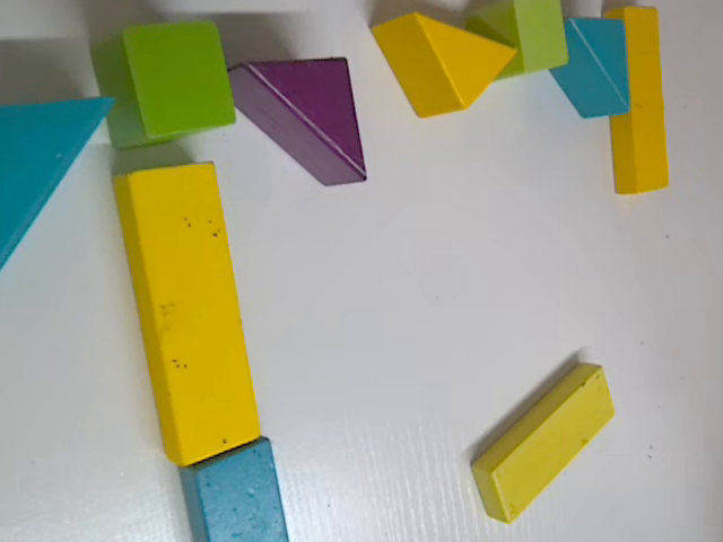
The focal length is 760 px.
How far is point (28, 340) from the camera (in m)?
0.227
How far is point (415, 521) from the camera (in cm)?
32.8
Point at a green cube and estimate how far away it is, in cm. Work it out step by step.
Location: (163, 69)
Edge pixels: (103, 95), (226, 67)
Apparent size = sqrt((226 - 103)**2 + (95 - 67)**2) = 126 px
Actual size ~ 3.8 cm
Depth = focal length * actual size / apparent size = 760 * 3.8 / 126 = 22.9 cm
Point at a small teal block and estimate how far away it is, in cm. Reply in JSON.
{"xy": [231, 488], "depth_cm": 25.7}
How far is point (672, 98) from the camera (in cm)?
43.5
